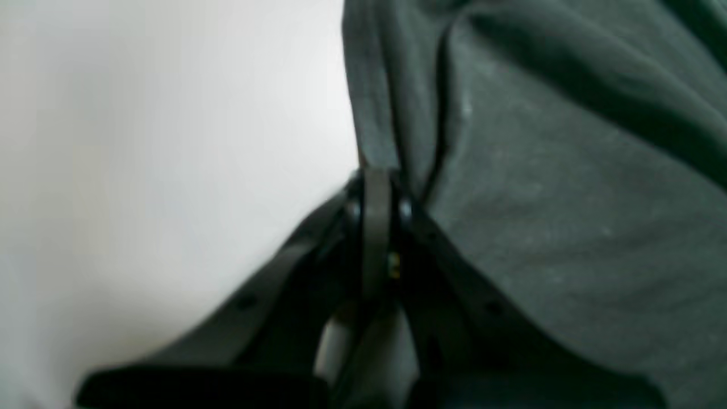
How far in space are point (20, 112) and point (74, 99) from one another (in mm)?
18

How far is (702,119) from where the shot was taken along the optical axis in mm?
134

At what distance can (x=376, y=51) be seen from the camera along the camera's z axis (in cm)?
12.7

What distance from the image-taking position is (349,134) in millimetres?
121

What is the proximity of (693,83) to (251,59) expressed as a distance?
208 mm

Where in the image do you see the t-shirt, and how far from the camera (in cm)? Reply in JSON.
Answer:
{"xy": [567, 198], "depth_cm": 13.4}

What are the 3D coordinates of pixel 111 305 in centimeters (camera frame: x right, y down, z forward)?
(-8.9, 3.4, 10.5)

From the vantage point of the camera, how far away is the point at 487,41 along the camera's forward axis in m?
0.133

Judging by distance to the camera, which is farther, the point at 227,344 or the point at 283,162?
the point at 283,162

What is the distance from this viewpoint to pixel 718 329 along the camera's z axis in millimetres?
137

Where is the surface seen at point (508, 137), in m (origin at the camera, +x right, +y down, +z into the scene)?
(0.060, -0.030, 0.134)

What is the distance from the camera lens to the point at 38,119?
106 mm

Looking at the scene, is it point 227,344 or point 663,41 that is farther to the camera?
point 663,41

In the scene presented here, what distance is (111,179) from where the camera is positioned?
10.8cm

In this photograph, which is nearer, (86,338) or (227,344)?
(227,344)

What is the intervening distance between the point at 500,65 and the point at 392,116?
5.5 centimetres

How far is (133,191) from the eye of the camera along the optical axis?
0.108 metres

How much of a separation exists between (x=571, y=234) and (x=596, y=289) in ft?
0.086
